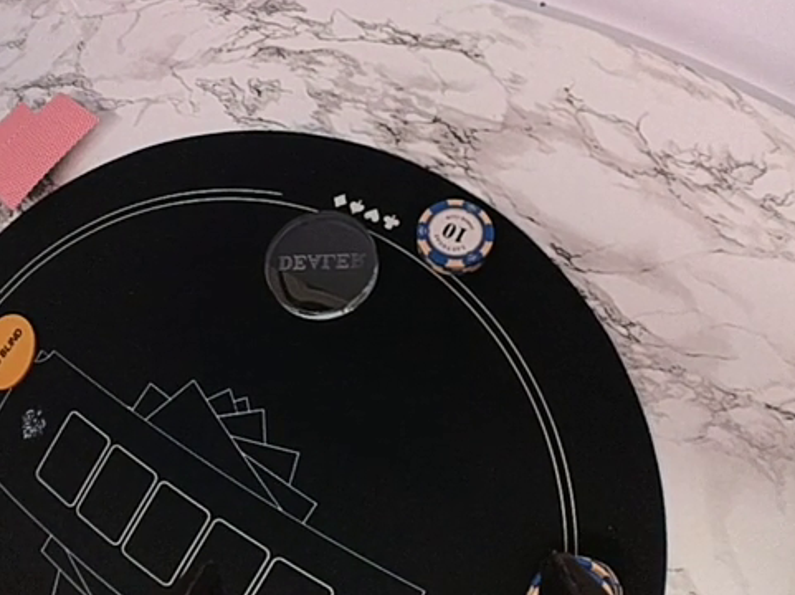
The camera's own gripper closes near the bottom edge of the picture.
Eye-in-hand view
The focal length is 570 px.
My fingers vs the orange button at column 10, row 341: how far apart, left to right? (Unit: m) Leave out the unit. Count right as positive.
-0.227
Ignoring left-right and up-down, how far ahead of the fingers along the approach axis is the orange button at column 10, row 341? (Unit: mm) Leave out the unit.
203
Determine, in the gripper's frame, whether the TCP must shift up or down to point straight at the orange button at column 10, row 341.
down
